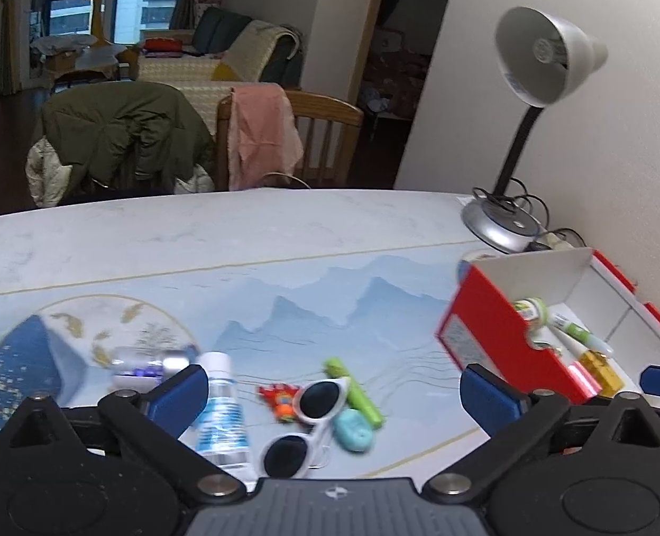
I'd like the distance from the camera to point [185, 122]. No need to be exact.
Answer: It's 104 centimeters away.
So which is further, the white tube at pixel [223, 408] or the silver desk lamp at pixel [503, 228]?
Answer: That would be the silver desk lamp.
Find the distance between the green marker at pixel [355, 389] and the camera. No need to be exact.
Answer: Somewhere near 35 centimeters.
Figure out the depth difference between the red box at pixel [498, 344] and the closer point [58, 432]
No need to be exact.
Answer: It's 28 centimeters farther away.
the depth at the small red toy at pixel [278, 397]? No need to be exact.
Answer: I'd estimate 32 centimeters.
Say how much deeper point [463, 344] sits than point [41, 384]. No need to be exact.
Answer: 12 centimeters more distance.
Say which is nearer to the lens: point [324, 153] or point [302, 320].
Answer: Point [302, 320] is closest.
